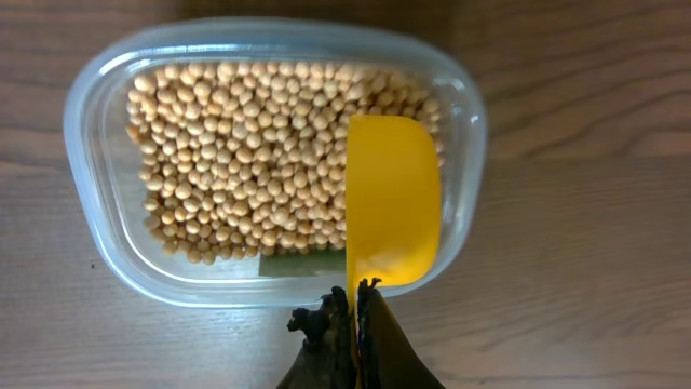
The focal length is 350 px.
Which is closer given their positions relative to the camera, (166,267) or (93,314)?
(166,267)

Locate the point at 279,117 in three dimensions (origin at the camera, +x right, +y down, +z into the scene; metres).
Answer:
(-0.028, -0.033, 0.154)

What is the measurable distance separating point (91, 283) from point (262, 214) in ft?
0.505

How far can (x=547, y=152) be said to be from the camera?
23.5cm

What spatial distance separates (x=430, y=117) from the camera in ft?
0.503

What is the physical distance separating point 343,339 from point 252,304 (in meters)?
0.099

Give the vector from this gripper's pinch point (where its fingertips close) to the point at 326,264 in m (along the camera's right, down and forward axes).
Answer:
(-0.008, 0.001, 0.083)

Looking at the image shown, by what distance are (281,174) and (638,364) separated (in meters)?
0.419

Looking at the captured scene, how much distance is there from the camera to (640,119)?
233 millimetres

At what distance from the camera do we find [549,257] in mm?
274

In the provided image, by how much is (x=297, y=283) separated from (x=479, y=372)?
24.7 cm

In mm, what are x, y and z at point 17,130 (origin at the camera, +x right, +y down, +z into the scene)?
(-173, -33, 186)

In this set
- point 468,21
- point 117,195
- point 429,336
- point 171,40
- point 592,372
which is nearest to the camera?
point 171,40

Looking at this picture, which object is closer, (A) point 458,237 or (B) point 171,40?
(B) point 171,40

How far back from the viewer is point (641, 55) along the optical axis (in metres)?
0.215

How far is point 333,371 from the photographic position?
0.062m

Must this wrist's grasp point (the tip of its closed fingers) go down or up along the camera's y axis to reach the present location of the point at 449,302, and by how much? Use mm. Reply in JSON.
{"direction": "down", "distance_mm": 53}

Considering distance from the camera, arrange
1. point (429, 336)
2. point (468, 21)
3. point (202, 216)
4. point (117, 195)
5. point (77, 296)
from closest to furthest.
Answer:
1. point (117, 195)
2. point (202, 216)
3. point (468, 21)
4. point (77, 296)
5. point (429, 336)

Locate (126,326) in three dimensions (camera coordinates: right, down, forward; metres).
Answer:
(-0.154, 0.096, 0.249)

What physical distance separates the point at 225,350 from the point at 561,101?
297mm

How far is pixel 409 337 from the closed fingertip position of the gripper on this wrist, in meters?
0.222

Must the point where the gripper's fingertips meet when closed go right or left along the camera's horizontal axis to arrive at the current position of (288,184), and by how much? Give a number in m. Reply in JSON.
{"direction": "left", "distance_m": 0.024}

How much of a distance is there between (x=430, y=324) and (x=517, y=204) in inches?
4.70

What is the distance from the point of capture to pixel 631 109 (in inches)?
9.03

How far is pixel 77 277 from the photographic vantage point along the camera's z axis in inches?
8.94

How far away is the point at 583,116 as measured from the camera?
0.227 metres
